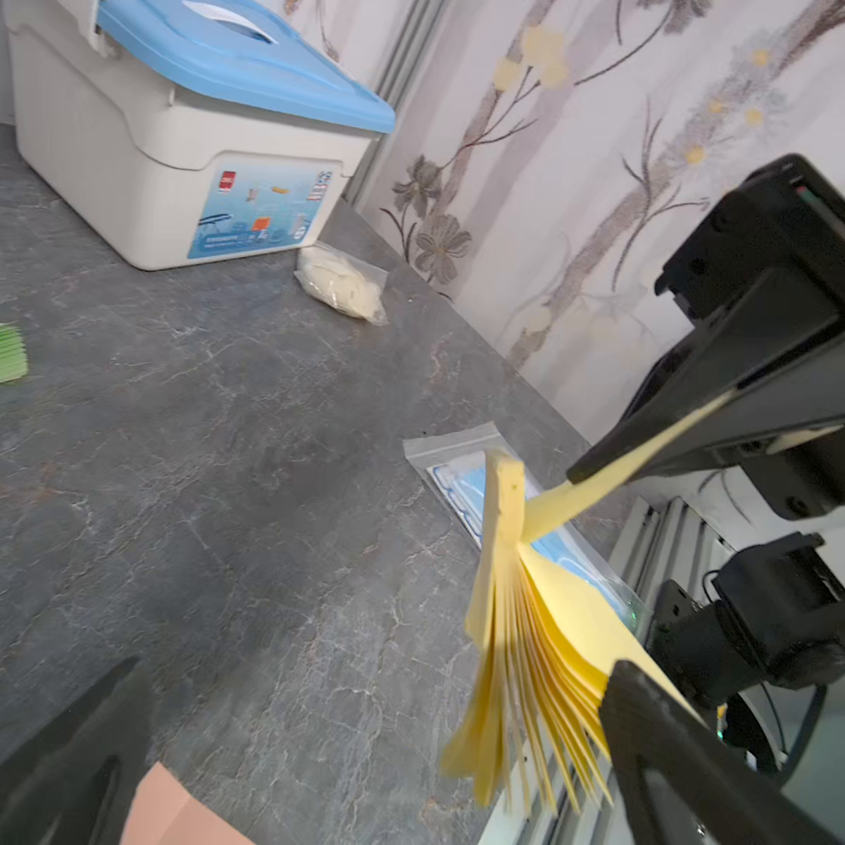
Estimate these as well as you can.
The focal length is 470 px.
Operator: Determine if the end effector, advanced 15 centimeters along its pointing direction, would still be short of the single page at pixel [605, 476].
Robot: Nope.
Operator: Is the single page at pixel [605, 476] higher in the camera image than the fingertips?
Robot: Yep.
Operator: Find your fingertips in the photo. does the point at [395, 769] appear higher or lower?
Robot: Lower.
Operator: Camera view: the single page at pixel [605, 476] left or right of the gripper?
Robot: Right.
